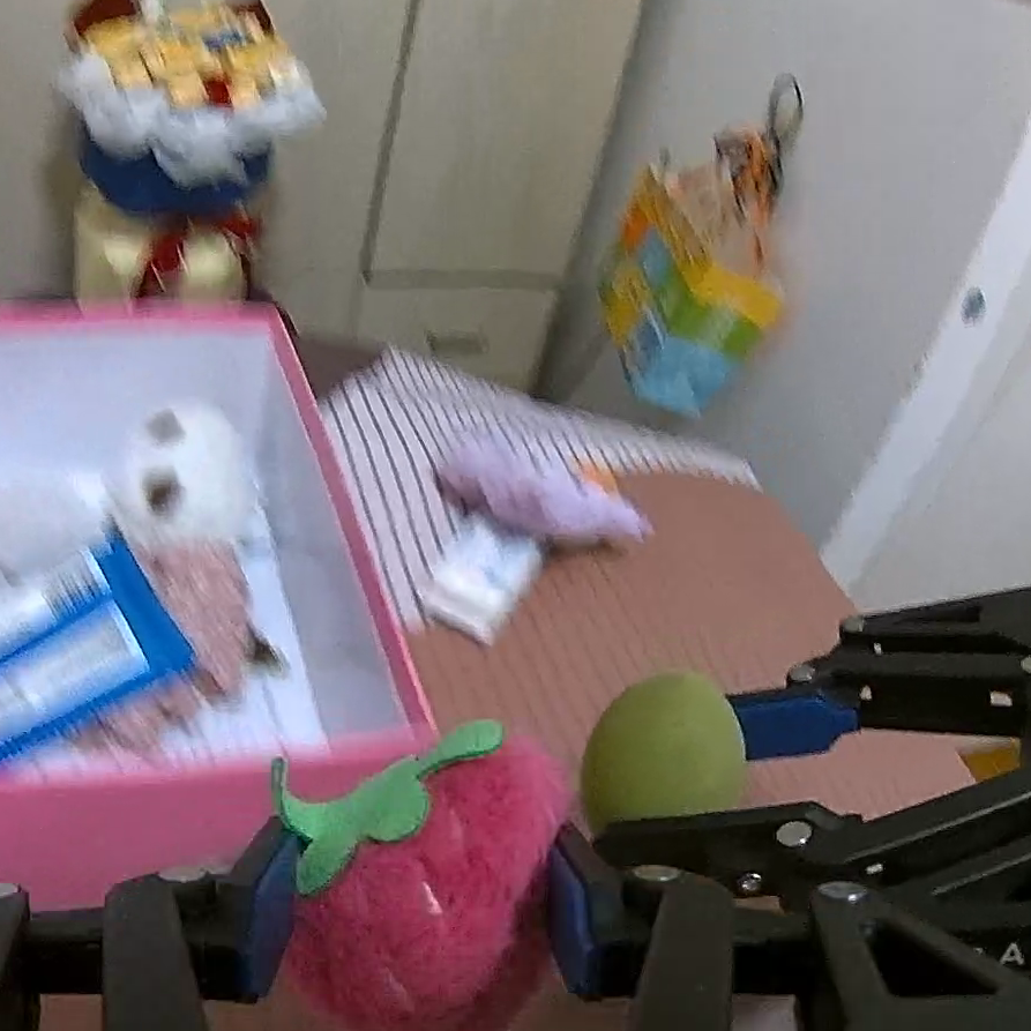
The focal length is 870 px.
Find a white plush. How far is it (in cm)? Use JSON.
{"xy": [185, 477], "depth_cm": 40.4}
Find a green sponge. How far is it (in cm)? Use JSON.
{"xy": [666, 748], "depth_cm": 19.0}
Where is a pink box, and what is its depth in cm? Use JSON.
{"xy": [6, 388], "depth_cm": 41.8}
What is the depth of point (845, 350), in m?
0.825
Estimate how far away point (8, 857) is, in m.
0.238
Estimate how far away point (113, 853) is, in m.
0.251
